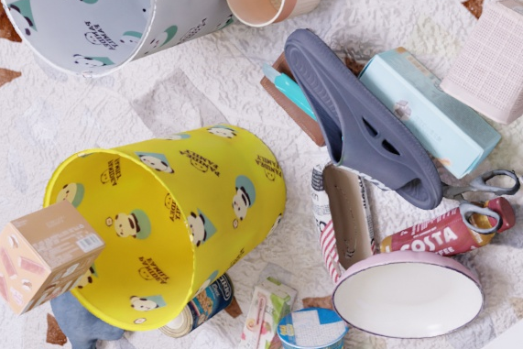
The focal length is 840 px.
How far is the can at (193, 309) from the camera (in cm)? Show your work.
Endpoints: (165, 335), (232, 282)
True size ≈ 12.5 cm
Size in the image = √((232 − 165)² + (335 − 282)²) = 85 px
Distance = focal length × true size / size in the image = 840 × 12.5 / 85 = 123.5 cm
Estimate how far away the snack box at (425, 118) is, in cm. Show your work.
Endpoints: (371, 58), (483, 160)
True size ≈ 18.1 cm
Size in the image = √((483 − 371)² + (160 − 58)²) = 151 px
Distance = focal length × true size / size in the image = 840 × 18.1 / 151 = 100.7 cm
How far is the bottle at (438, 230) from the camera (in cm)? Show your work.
Endpoints: (379, 252), (511, 206)
True size ≈ 17.5 cm
Size in the image = √((511 − 379)² + (252 − 206)²) = 140 px
Distance = focal length × true size / size in the image = 840 × 17.5 / 140 = 105.0 cm
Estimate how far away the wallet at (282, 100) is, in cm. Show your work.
Endpoints: (278, 57), (322, 146)
True size ≈ 12.9 cm
Size in the image = √((322 − 278)² + (146 − 57)²) = 99 px
Distance = focal length × true size / size in the image = 840 × 12.9 / 99 = 109.5 cm
